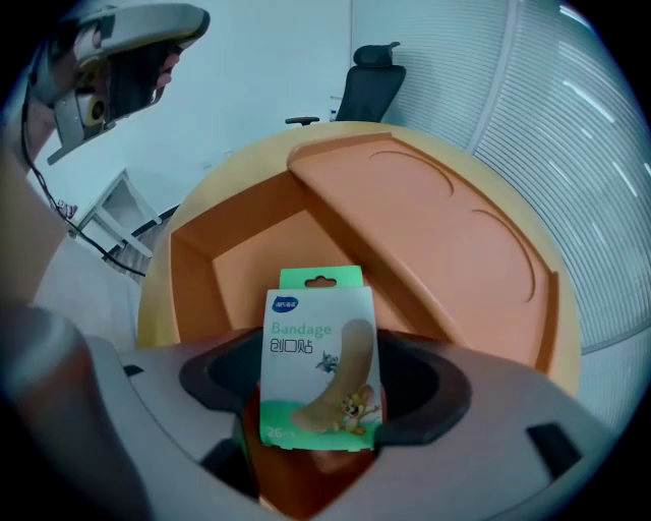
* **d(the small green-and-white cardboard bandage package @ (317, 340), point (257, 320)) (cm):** 7.3
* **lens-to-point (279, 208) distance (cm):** 15.7
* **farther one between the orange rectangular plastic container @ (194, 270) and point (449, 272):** orange rectangular plastic container @ (194, 270)
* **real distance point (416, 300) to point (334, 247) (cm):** 9.4
